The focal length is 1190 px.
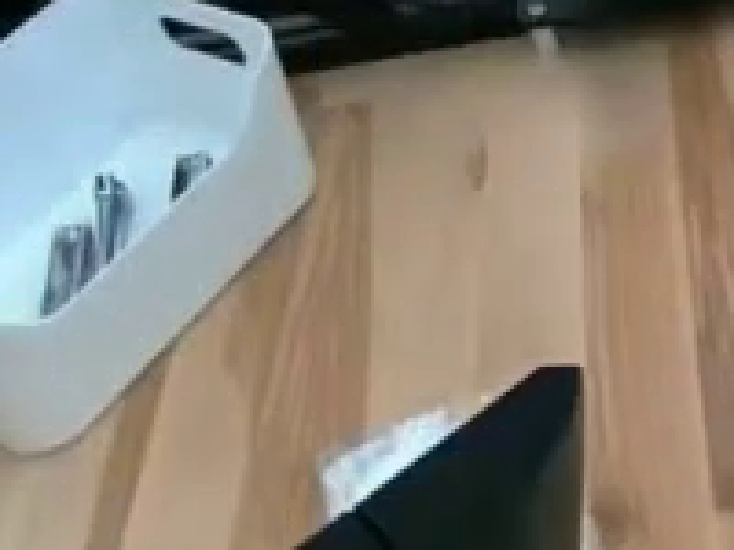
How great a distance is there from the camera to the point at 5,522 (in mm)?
503

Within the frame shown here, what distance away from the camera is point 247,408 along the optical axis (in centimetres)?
49.9

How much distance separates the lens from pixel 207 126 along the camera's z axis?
1.983 feet

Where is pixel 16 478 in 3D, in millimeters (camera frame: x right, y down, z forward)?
(-132, 79, 515)

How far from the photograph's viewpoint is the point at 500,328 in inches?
18.92

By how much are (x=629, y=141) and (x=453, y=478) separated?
0.464 meters

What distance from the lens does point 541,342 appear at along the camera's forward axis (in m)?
0.469

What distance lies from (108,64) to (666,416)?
32.7cm

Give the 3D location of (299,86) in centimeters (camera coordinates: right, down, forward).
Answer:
(-3.2, -9.8, 63.5)

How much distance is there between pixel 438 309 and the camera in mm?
498

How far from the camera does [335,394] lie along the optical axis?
48.7cm

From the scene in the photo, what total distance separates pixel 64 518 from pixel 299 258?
14.0cm

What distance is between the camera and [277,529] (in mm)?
454

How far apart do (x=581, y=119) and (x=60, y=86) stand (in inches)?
9.57

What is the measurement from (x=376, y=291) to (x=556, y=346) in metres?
0.089

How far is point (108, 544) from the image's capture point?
1.568 ft

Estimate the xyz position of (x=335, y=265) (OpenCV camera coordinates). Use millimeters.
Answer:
(-11, -4, 537)
